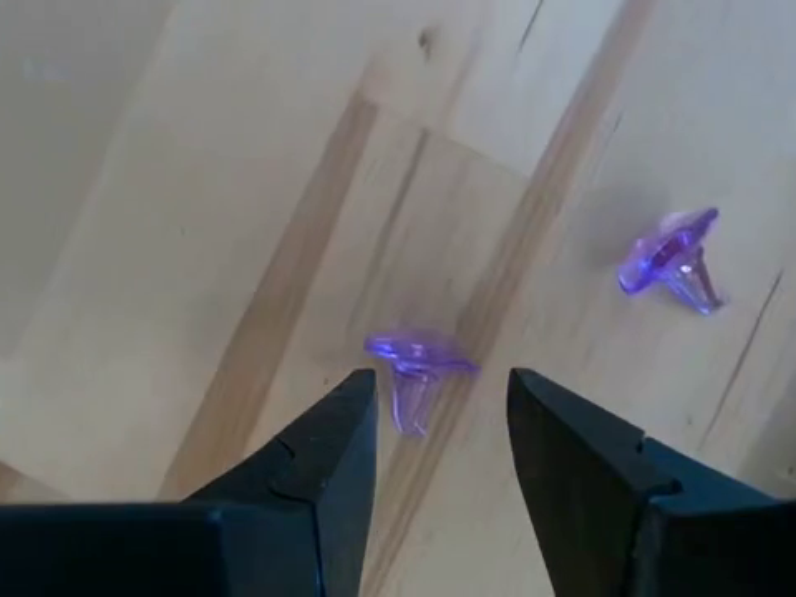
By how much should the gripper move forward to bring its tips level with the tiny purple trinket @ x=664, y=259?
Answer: Roughly 0.7 in ahead of the tips.
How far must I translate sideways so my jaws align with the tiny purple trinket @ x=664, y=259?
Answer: Approximately 1.9 in right.
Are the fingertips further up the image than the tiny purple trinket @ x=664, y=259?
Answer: No.
